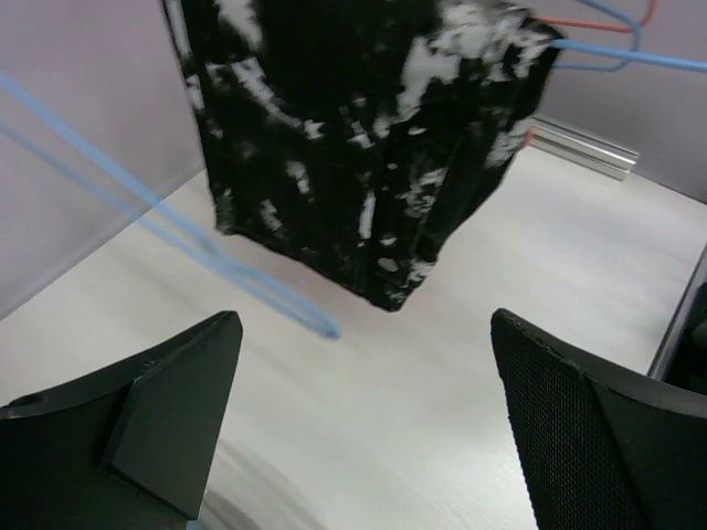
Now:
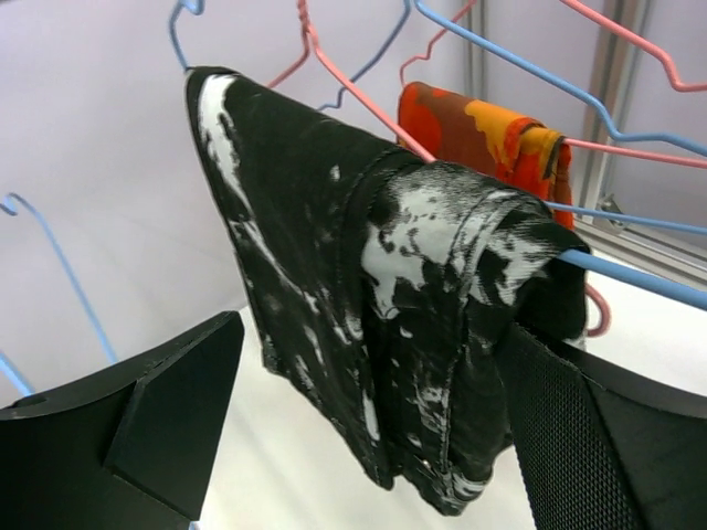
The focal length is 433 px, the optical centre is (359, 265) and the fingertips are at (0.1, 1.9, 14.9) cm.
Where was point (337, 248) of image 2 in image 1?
[389, 56]
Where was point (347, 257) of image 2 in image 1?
[394, 64]
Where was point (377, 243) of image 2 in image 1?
[422, 49]
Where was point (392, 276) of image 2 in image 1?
[426, 78]
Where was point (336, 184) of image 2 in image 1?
[390, 4]
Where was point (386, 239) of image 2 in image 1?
[433, 44]
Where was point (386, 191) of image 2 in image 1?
[432, 8]
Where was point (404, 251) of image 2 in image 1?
[446, 52]
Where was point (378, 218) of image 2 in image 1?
[425, 29]
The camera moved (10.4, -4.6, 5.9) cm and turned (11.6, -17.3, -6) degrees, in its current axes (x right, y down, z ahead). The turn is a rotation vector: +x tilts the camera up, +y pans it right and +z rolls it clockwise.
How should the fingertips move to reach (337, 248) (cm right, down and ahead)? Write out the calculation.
Match in image 1: (389, 56)
Lens distortion: small
With the camera's turn undone = (389, 56) rotated by (-11.6, 17.3, 6) degrees = (538, 156)
Disparity in x = 538 − 337 = 201 px
Pixels from centre = 538 − 359 = 179 px
Depth = (focal length × move right − pixels from centre × move ahead) / disparity = (433 × 10.4 − 179 × 5.9) / 201 = (4503.2 − 1056.1) / 201 = 3447.1 / 201 = 17.1 cm
Right of the camera = (x − centre x) × depth / focal length = (337 − 359) × 17.1 / 433 = -0.9 cm
Down from the camera = (y − centre y) × depth / focal length = (248 − 265) × 17.1 / 433 = -0.7 cm
From the fingertips = (right, down, depth) − fingertips = (-0.9, -0.7, 17.1) − (0.1, 1.9, 14.9) = (-1.0, -2.6, 2.2) cm
Between the fingers? no
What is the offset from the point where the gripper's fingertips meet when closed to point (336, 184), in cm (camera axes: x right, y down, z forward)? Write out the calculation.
Match in image 1: (390, 4)
Lens distortion: small
With the camera's turn undone = (390, 4) rotated by (-11.6, 17.3, 6) degrees = (542, 109)
Disparity in x = 542 − 336 = 206 px
Pixels from centre = 542 − 359 = 183 px
Depth = (focal length × move right − pixels from centre × move ahead) / disparity = (433 × 10.4 − 183 × 5.9) / 206 = (4503.2 − 1079.7) / 206 = 3423.5 / 206 = 16.6 cm
Right of the camera = (x − centre x) × depth / focal length = (336 − 359) × 16.6 / 433 = -0.9 cm
Down from the camera = (y − centre y) × depth / focal length = (184 − 265) × 16.6 / 433 = -3.1 cm
From the fingertips = (right, down, depth) − fingertips = (-0.9, -3.1, 16.6) − (0.1, 1.9, 14.9) = (-1.0, -5.0, 1.7) cm
Between the fingers? no
